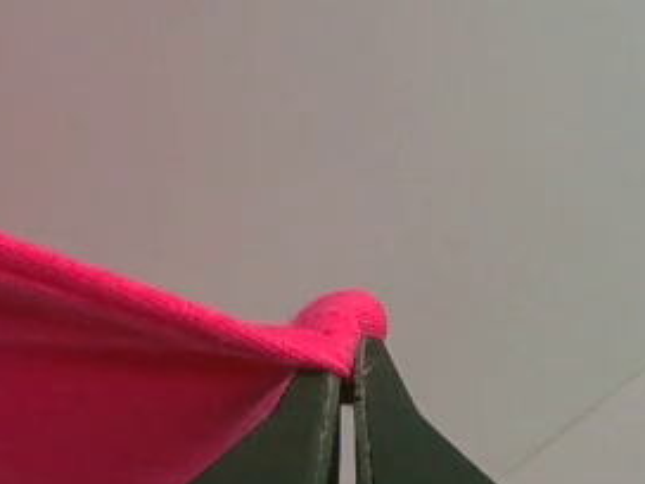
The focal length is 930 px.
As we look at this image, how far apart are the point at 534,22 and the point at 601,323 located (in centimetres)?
18.2

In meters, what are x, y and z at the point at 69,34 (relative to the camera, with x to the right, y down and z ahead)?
(-0.101, -0.083, 0.377)

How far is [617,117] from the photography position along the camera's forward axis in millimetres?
429

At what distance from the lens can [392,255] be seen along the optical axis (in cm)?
45.8

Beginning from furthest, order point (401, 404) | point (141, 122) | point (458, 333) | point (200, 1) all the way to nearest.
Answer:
1. point (458, 333)
2. point (141, 122)
3. point (200, 1)
4. point (401, 404)

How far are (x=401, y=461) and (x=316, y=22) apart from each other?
0.316 metres

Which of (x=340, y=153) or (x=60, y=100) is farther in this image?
(x=340, y=153)

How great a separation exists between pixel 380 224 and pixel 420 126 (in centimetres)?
5.4

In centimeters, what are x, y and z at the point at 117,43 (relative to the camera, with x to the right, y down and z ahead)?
(-8.3, -8.1, 38.1)

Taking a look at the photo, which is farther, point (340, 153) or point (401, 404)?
point (340, 153)

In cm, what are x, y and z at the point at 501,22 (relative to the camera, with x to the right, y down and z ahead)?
(7.7, -9.4, 39.7)

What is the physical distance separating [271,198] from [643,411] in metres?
0.244

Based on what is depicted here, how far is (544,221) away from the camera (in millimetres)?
458

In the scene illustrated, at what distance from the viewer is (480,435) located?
1.779ft

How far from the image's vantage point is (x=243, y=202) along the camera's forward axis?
43.1cm

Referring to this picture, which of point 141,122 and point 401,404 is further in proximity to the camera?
point 141,122

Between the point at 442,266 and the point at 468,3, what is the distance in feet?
0.447

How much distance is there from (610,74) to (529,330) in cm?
14.8

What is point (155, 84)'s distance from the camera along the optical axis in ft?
1.291

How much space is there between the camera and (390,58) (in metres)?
0.400

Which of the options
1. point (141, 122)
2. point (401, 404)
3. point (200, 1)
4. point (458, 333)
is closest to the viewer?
point (401, 404)

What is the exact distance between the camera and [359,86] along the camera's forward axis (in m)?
0.405

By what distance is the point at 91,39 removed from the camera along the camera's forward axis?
1.245ft
